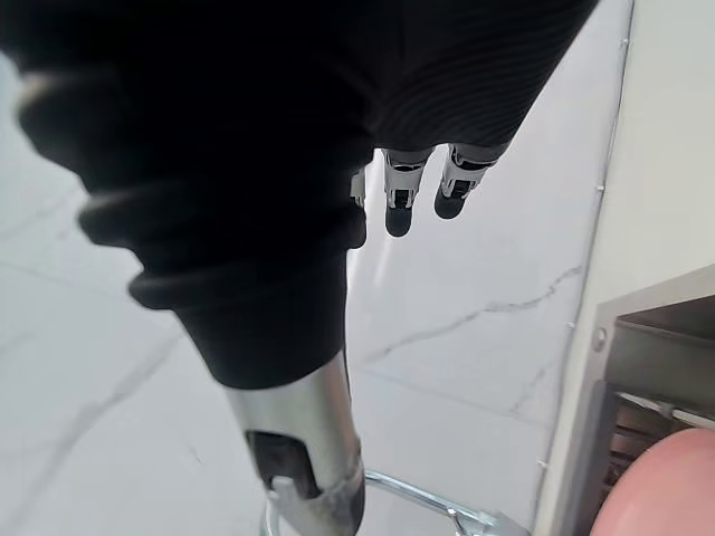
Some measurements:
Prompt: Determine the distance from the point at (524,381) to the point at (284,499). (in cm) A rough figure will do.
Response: Straight line: 52 cm.

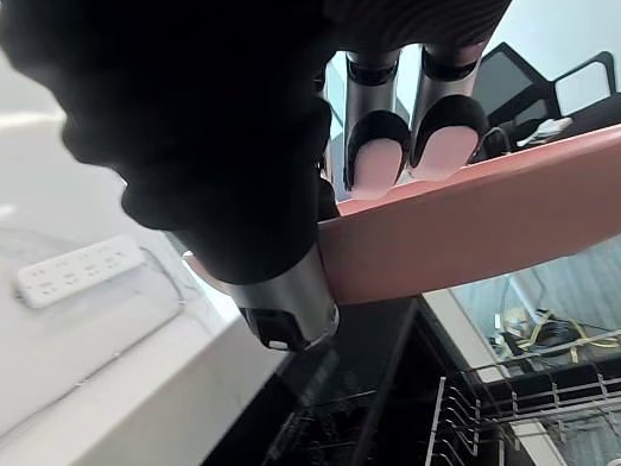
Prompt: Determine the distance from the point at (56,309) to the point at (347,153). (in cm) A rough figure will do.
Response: Straight line: 64 cm.

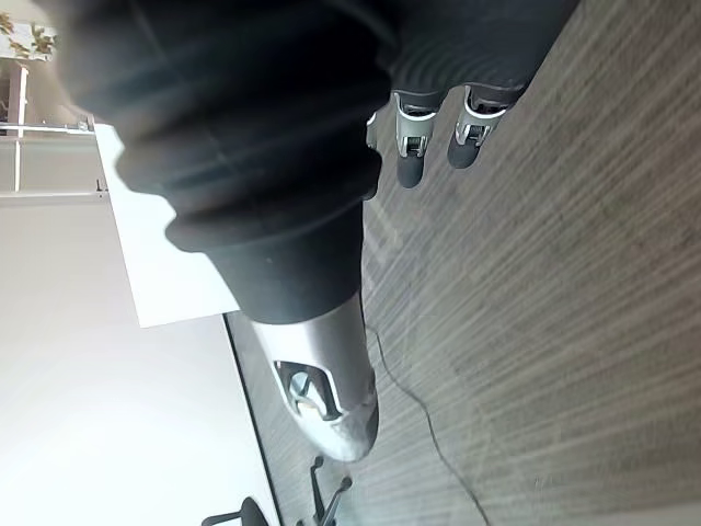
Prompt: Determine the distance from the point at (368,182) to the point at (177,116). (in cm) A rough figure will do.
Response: Straight line: 6 cm.

